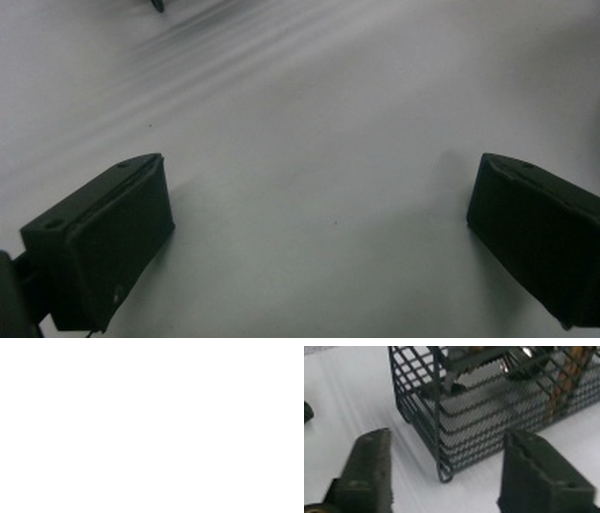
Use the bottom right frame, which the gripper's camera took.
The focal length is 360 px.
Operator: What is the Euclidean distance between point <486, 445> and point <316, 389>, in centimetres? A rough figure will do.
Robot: 16 cm or so.
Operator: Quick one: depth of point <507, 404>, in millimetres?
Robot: I'd estimate 312 mm.
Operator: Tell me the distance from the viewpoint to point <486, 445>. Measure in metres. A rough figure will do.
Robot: Looks like 0.28 m.
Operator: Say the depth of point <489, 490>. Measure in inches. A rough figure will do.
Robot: The depth is 10 in.
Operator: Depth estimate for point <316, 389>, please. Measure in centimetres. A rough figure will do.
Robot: About 32 cm from the camera.
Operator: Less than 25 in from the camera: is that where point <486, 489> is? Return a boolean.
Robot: True
